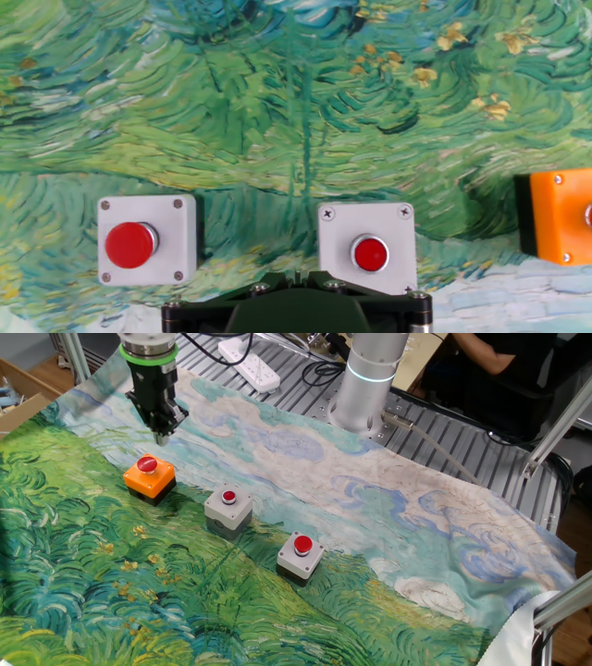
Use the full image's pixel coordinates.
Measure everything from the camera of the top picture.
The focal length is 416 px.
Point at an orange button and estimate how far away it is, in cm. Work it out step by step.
Pixel: (558, 217)
Edges: (553, 171), (561, 265)
Span in the image = sqrt((561 - 553)^2 + (265 - 171)^2) = 94 px
Physical span: about 7.6 cm
Depth = focal length * physical span / span in the image = 416 * 7.6 / 94 = 33.6 cm
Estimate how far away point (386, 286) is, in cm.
32.6
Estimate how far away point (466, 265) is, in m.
0.406
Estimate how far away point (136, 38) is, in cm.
41.2
